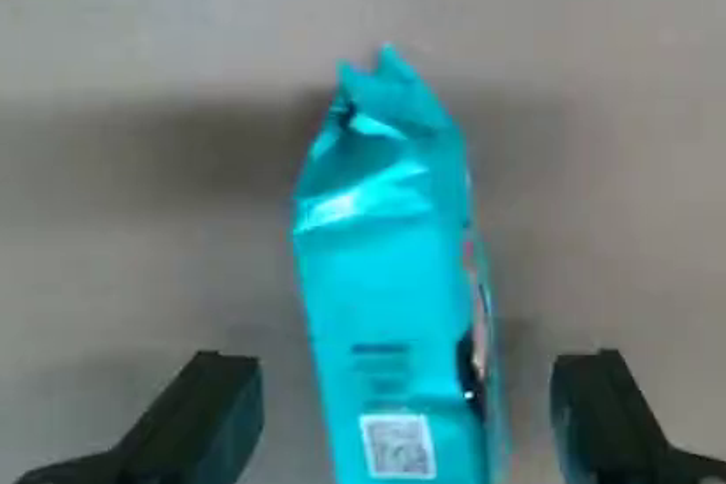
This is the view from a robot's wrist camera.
how far away is the code from the camera in this shot
(in millimetres)
=> 147 millimeters
Determine the physical width of the code. (in millimetres)
=> 15 millimeters
